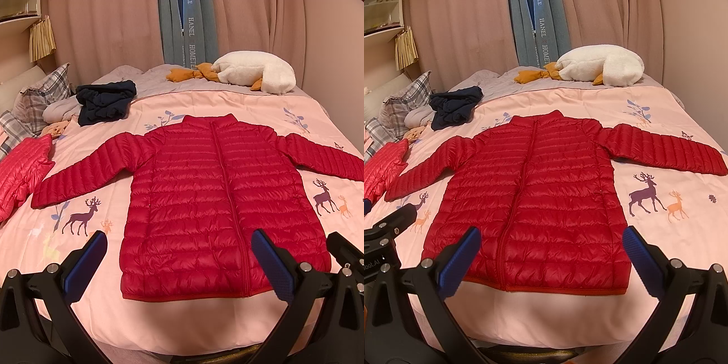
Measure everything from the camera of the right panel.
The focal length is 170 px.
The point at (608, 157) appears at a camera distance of 0.399 m.
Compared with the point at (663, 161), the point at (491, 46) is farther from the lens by 0.722 m.
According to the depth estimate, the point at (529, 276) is 0.222 m from the camera.
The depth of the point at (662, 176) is 0.348 m.
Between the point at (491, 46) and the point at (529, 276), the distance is 1.623 m.
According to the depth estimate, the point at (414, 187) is 0.452 m from the camera.
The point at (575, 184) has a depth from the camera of 0.352 m.
